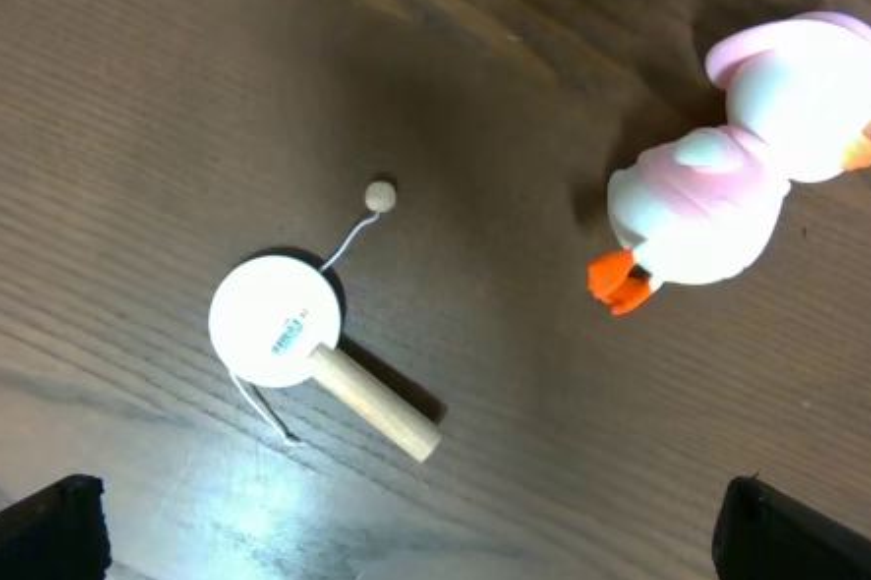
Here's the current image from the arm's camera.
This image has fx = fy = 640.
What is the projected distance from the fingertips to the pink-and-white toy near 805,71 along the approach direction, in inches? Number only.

5.7

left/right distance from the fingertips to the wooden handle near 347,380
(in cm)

2.0 to the left

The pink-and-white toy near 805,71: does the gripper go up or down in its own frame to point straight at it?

up

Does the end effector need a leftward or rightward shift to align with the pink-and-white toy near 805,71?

right

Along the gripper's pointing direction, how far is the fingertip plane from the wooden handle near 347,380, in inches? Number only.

5.2

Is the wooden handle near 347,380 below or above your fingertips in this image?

above

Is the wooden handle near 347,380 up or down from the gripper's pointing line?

down

